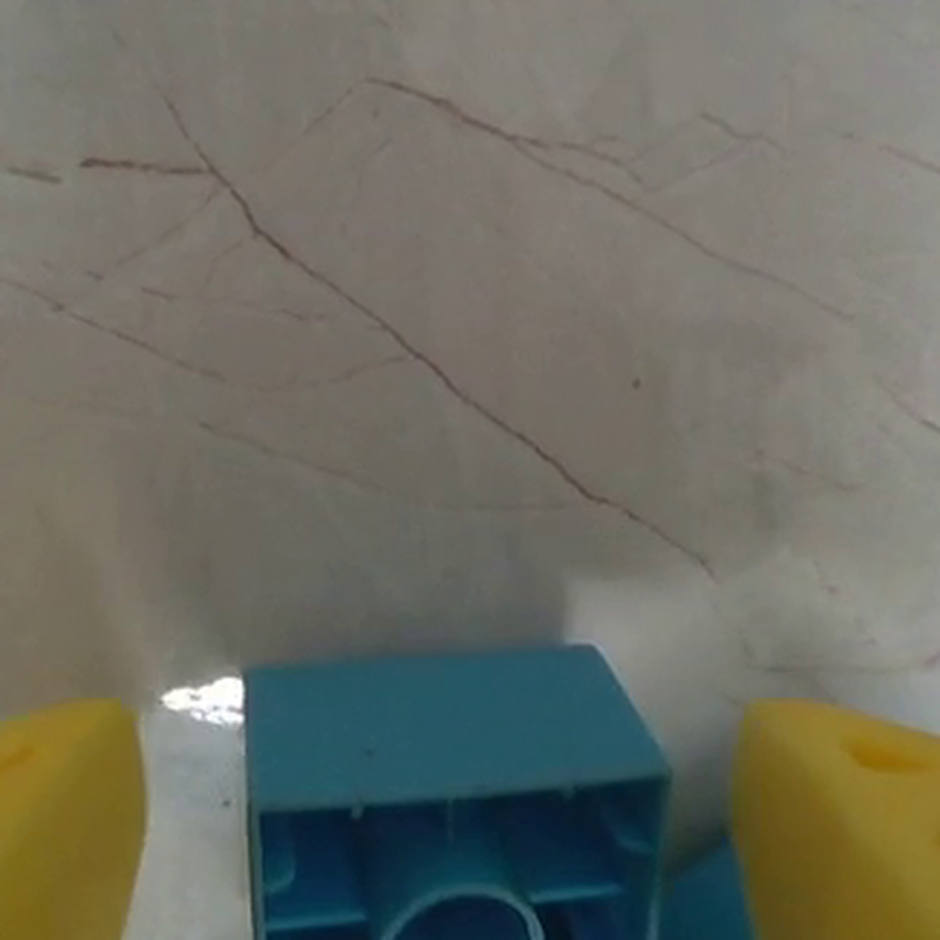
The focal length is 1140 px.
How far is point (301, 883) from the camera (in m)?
0.086
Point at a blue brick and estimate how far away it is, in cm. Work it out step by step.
Pixel: (451, 748)
Edge pixels: (249, 833), (664, 833)
Size in pixels = 664 - 249 = 415 px
Real size: about 3.2 cm
Depth = focal length * real size / size in pixels = 1140 * 3.2 / 415 = 8.8 cm
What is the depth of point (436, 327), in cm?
9.8
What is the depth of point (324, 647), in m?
0.103
